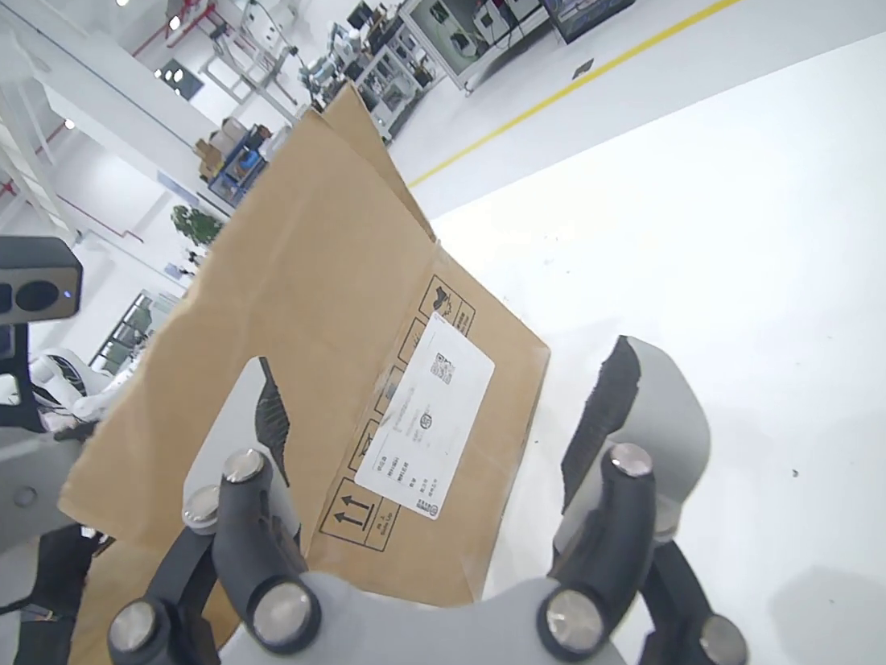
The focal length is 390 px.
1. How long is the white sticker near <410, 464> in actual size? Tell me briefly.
12.8 cm, roughly.
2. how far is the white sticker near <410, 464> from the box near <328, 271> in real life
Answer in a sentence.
I'd say 13.7 cm.
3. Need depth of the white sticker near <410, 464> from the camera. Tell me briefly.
26.6 cm from the camera.
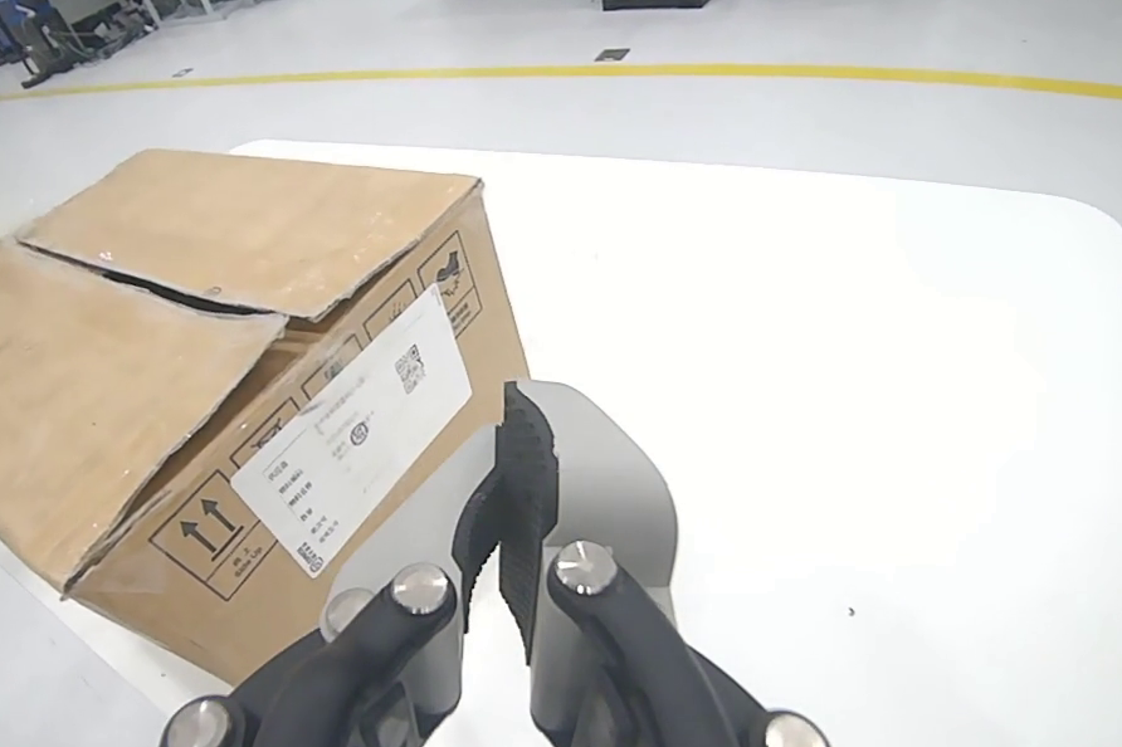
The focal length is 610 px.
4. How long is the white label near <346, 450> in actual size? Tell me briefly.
12.8 cm, roughly.
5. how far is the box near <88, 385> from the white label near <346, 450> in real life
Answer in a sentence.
I'd say 10.9 cm.
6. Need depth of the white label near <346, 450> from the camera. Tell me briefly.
27.2 cm from the camera.
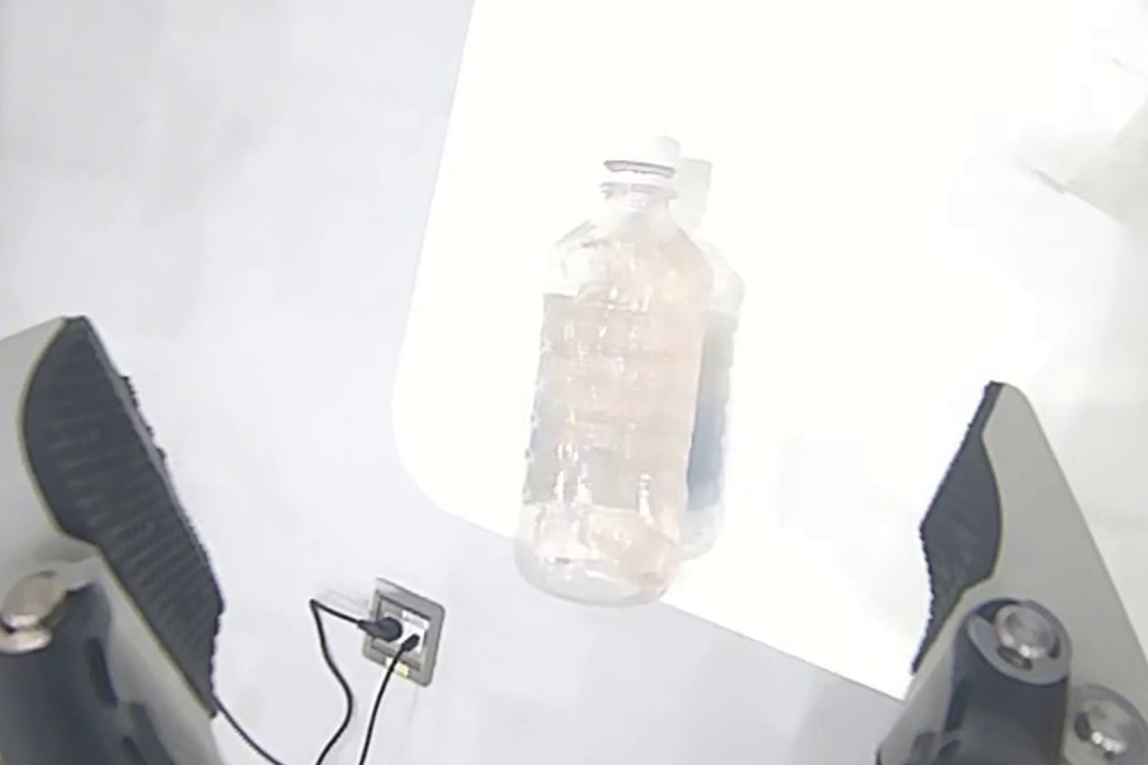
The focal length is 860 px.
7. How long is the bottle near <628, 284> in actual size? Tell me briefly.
18.6 cm, roughly.
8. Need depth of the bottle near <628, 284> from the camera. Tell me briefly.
34.5 cm from the camera.
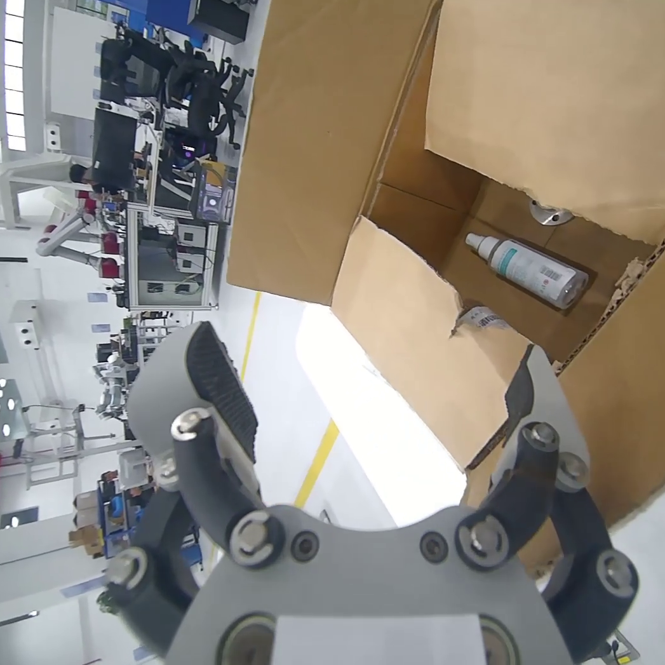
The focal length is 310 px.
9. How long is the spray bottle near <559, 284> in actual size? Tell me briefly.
14.2 cm, roughly.
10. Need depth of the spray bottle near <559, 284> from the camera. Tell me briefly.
28.5 cm from the camera.
